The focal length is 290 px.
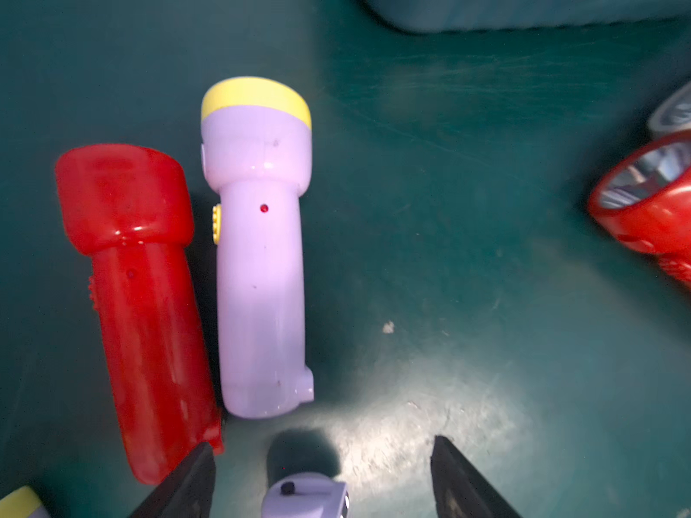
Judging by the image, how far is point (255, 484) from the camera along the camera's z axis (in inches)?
5.32

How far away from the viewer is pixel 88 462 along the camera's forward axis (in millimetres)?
125

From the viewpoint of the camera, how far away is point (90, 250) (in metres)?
0.10

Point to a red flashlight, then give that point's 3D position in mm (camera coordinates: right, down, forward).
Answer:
[136,292], at (-78, 11, 101)

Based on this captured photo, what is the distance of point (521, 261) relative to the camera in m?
0.16

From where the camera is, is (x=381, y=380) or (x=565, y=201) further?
(x=565, y=201)

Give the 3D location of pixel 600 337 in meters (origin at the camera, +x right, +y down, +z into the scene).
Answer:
(0.137, 0.040, 0.167)

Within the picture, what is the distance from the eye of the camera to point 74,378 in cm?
12.7

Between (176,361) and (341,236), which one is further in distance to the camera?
(341,236)

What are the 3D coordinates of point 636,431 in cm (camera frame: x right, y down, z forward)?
(15.6, 8.7, 16.7)

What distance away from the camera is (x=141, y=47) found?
14.3 centimetres

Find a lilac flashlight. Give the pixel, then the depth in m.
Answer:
(261, 276), 0.108 m

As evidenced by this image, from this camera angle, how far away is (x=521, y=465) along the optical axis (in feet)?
0.51

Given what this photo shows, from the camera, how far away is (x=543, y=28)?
174mm

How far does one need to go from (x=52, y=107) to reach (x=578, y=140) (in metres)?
0.28

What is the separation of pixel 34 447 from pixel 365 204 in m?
0.19

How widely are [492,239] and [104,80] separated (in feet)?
0.70

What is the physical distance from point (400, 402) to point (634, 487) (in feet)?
0.45

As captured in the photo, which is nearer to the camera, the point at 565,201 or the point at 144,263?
the point at 144,263
